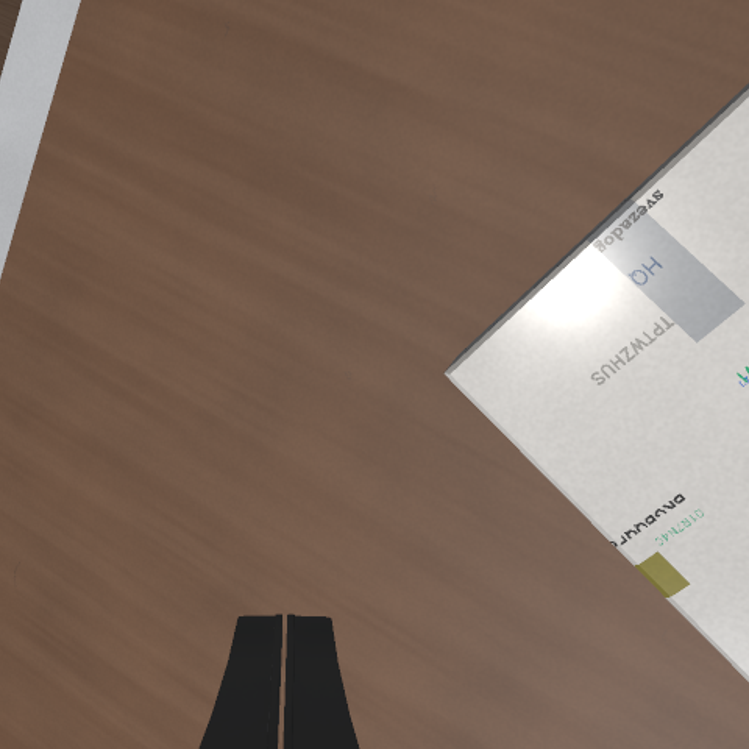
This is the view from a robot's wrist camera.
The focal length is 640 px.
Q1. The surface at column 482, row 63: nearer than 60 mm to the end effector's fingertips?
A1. nope

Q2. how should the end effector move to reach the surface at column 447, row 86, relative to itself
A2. right by 31 mm, then up by 89 mm, then forward by 41 mm

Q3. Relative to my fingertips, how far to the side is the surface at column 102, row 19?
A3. left by 42 mm

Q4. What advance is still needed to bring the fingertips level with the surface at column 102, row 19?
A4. 69 mm

